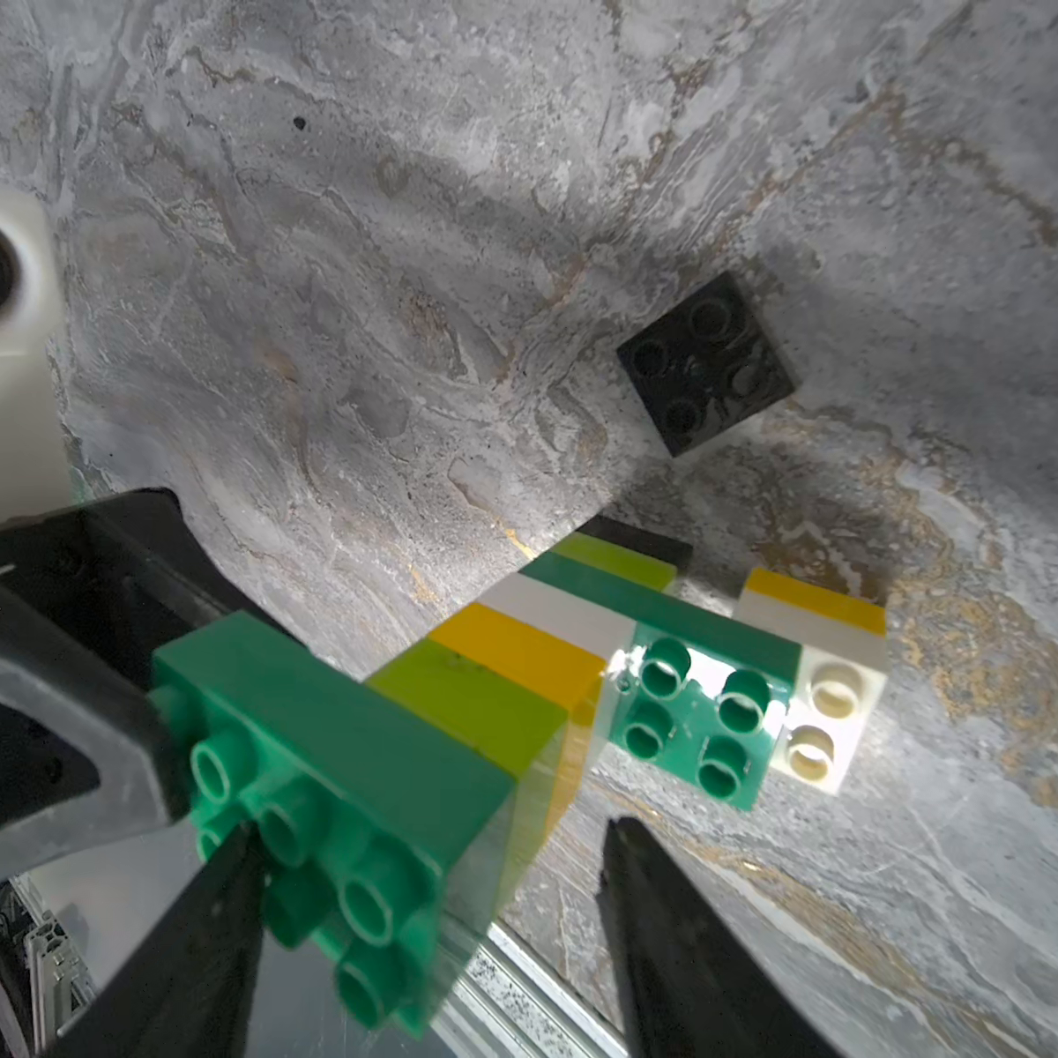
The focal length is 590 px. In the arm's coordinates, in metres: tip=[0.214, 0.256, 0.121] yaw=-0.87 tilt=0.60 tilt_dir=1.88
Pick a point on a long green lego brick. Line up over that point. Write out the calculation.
Long green lego brick: at (707, 681)
Going straight down, the gripper lands at: (447, 853)
Gap right in the image ≈ 0.028 m
Gap up in the image ≈ 0.009 m
Image right, in the arm's axes = (cos(yaw), sin(yaw)) = (cos(-0.87), sin(-0.87)) = (0.645, -0.764)
Image up, in the arm's axes = (-sin(yaw), cos(yaw)) = (0.764, 0.645)
Move = gap right × image right + gap up × image up = 0.028 × (0.645, -0.764) + 0.009 × (0.764, 0.645) = (0.025, -0.016) m
Goal = tip + move = (0.214, 0.256) + (0.025, -0.016) = (0.239, 0.240) m
Length of the move = √(0.025² + (-0.016)²) = 0.030 m
Lined up to begin with (within 0.02 m)? 0.030 ≥ 0.02, so no
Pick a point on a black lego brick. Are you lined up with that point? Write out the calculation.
Black lego brick: at (701, 361)
Going straight down, the gripper lands at: (447, 853)
Gap right in the image ≈ 0.015 m
Gap up in the image ≈ 0.072 m
Image right, in the arm's axes = (cos(yaw), sin(yaw)) = (cos(-0.87), sin(-0.87)) = (0.645, -0.764)
Image up, in the arm's axes = (-sin(yaw), cos(yaw)) = (0.764, 0.645)
Move = gap right × image right + gap up × image up = 0.015 × (0.645, -0.764) + 0.072 × (0.764, 0.645) = (0.065, 0.035) m
Goal = tip + move = (0.214, 0.256) + (0.065, 0.035) = (0.279, 0.291) m
Length of the move = √(0.065² + 0.035²) = 0.074 m
Lined up (within 0.02 m)? 0.074 ≥ 0.02, so no
